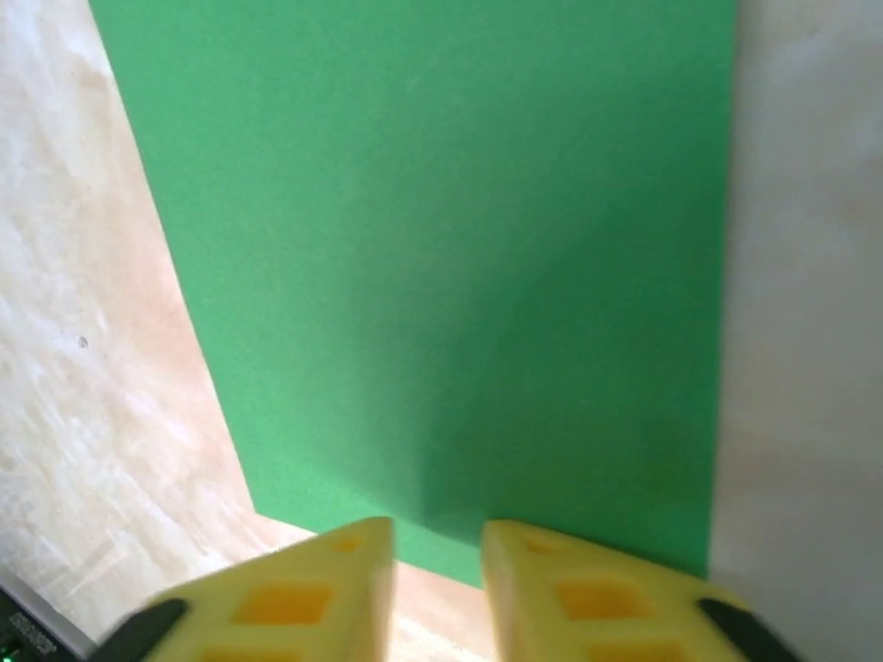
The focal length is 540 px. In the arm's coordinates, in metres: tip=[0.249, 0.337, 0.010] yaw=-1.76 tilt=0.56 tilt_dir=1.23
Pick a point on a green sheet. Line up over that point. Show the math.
Green sheet: pixel (443, 210)
Going straight down, the gripper lands at: (452, 533)
Offset right in the image ≈ -0.001 m
Offset up in the image ≈ 0.056 m
Image right, in the arm's axes = (cos(yaw), sin(yaw)) = (cos(-1.76), sin(-1.76)) = (-0.188, -0.982)
Image up, in the arm's axes = (-sin(yaw), cos(yaw)) = (0.982, -0.188)
Move = offset right × image right + offset up × image up = -0.001 × (-0.188, -0.982) + 0.056 × (0.982, -0.188) = (0.055, -0.010) m
New position = tip + move = (0.249, 0.337) + (0.055, -0.010) = (0.304, 0.327) m
Distance to move = √(0.055² + (-0.010)²) = 0.056 m
Already lined up (within 0.02 m)? 0.056 ≥ 0.02, so no
